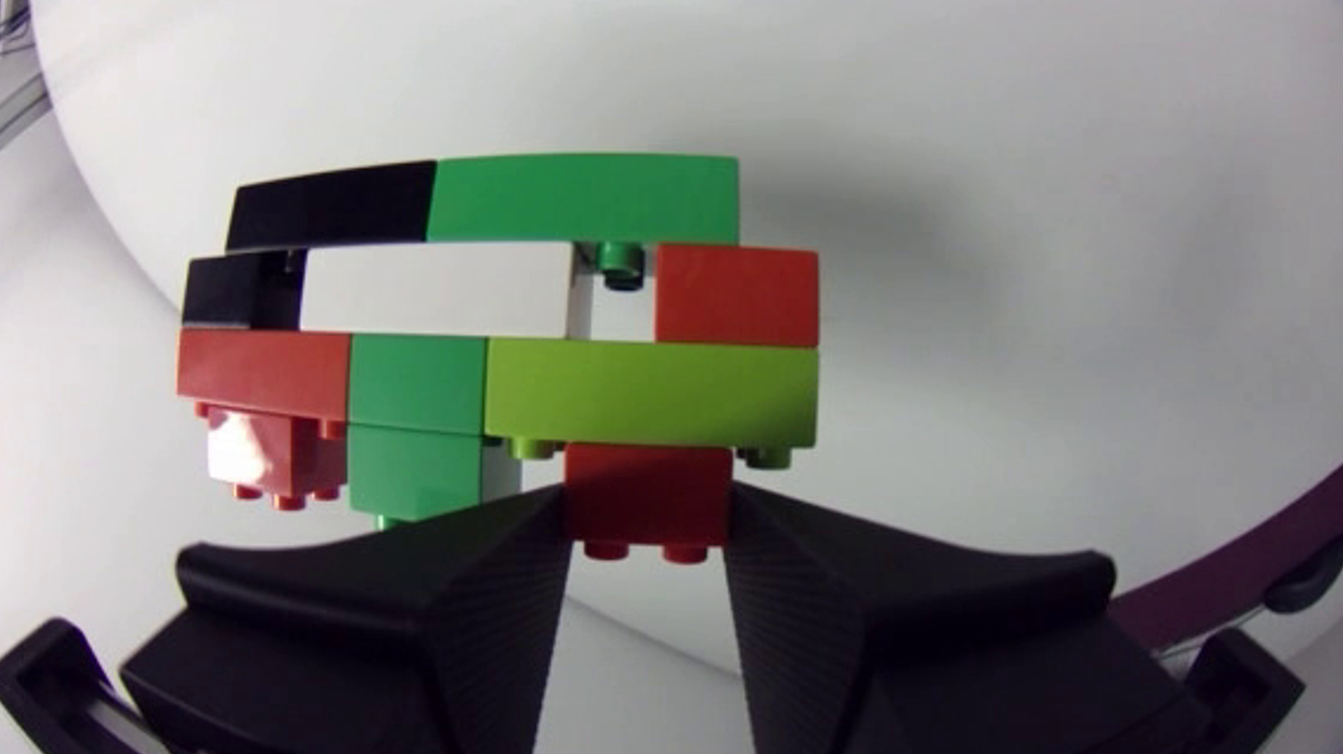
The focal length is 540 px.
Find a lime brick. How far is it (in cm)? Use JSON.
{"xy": [637, 393], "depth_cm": 10.0}
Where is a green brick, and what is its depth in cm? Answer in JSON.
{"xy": [554, 195], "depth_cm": 10.4}
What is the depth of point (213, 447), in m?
0.104
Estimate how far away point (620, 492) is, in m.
0.099
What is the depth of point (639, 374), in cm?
10.0
